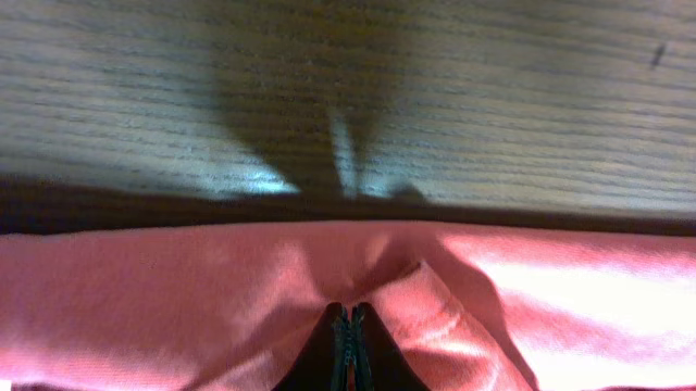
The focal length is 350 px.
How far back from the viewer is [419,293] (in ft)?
0.32

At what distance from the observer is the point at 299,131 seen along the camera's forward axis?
93 mm

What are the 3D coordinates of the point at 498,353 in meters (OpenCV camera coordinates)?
(0.046, 0.049, 0.109)

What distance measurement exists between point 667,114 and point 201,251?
0.440ft

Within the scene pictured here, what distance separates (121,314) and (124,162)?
3.9 cm

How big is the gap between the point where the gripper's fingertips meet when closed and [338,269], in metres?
0.01

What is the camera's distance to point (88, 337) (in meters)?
0.08

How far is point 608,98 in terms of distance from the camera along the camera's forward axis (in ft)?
0.31

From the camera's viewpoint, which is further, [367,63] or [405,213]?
[405,213]

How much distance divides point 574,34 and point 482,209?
0.05 meters

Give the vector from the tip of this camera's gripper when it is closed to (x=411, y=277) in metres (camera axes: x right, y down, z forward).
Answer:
(0.018, -0.011, 0.003)

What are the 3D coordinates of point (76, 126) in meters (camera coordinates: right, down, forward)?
(-0.069, -0.017, 0.088)

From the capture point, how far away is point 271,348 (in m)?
0.10

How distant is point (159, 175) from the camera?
96mm

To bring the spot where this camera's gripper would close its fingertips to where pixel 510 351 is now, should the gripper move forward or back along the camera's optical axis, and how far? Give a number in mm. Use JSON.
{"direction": "forward", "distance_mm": 20}

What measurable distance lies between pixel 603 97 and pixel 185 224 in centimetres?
12.3

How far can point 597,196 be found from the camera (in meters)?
0.11

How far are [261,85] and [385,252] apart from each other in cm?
5.5

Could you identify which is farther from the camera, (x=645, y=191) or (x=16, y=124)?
(x=645, y=191)

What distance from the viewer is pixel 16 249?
0.286ft

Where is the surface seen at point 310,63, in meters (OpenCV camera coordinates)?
(-0.010, -0.032, 0.085)

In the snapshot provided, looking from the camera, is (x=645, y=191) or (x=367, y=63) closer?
(x=367, y=63)

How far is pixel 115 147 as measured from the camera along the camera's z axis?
0.298 ft

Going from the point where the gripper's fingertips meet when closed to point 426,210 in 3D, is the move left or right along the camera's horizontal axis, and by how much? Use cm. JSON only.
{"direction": "right", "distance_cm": 2.4}
